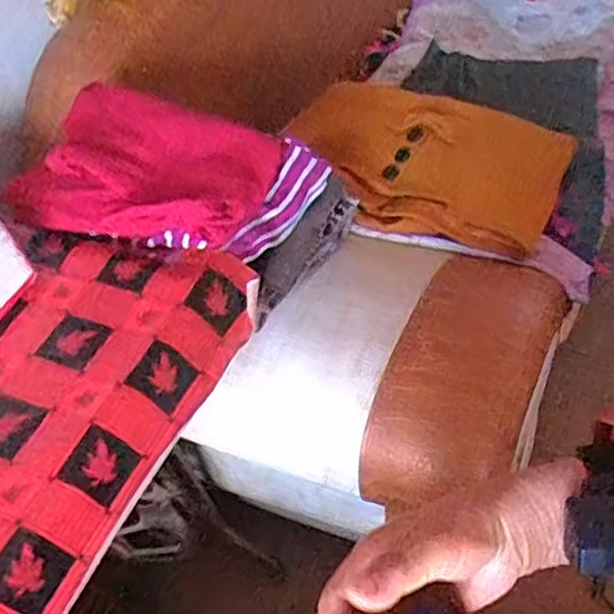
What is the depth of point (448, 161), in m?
1.006
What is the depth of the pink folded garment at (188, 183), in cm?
78.6
